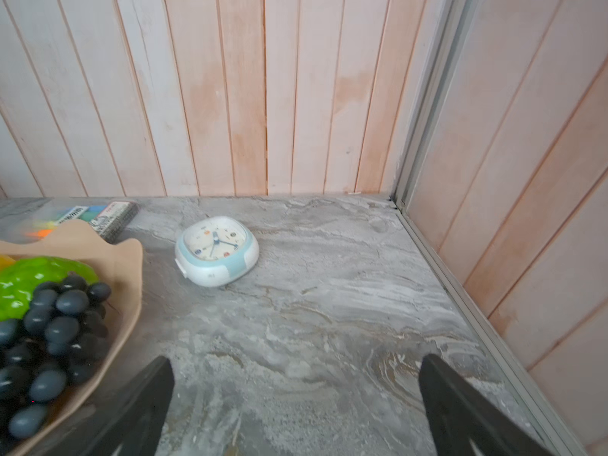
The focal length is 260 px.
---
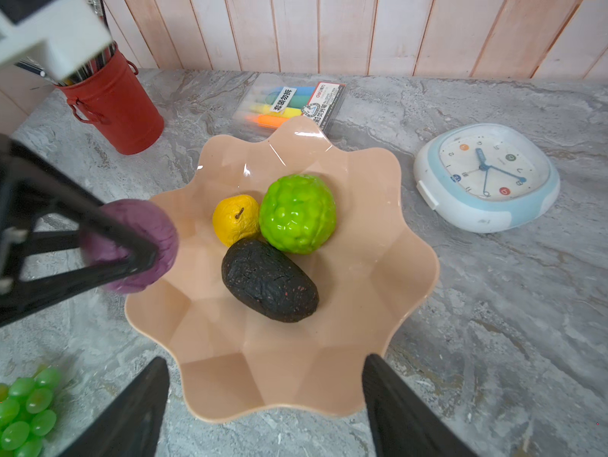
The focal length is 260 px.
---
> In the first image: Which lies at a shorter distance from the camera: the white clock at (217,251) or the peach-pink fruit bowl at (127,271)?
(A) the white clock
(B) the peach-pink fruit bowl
(B)
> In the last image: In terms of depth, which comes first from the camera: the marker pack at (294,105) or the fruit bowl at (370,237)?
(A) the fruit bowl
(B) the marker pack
(A)
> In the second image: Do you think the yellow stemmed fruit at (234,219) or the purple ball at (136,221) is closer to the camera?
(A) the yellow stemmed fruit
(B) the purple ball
(B)
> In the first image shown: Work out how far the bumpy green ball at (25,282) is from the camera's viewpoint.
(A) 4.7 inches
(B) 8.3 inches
(B)
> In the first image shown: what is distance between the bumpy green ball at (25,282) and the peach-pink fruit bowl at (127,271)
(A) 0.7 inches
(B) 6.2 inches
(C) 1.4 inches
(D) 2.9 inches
(D)
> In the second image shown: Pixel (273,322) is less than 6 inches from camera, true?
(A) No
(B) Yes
(A)
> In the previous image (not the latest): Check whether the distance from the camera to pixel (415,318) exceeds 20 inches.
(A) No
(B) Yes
(A)
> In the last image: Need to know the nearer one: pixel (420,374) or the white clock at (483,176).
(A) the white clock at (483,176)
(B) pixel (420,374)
(B)
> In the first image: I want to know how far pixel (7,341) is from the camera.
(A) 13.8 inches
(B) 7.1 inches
(B)
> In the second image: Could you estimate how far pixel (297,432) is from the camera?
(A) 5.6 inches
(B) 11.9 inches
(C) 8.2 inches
(C)
